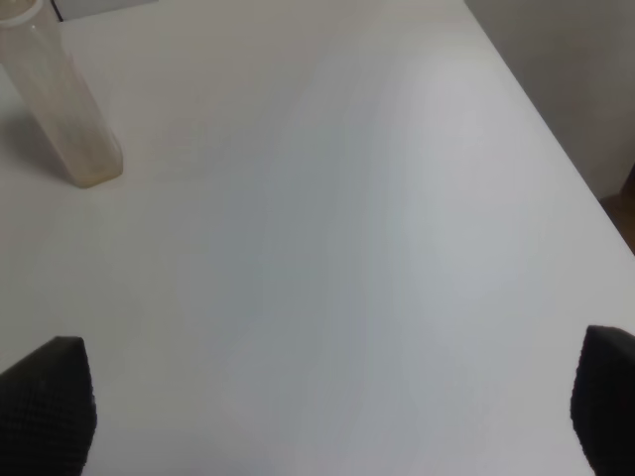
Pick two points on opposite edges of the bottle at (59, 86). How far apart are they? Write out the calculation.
Real size ≈ 4.1 cm
Opposite edges: (27, 103), (80, 77)
Size in pixels = √((80 - 27)² + (103 - 77)²) = 59 px
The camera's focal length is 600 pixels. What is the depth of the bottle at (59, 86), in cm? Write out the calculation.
Depth = focal length · real size / size in pixels = 600 · 4.1 / 59 = 41.7 cm
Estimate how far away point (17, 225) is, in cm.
46.2
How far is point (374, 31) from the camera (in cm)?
58.2
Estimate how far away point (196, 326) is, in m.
0.39
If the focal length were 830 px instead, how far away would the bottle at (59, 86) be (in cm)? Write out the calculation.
Depth = focal length · real size / size in pixels = 830 · 4.1 / 59 = 57.7 cm
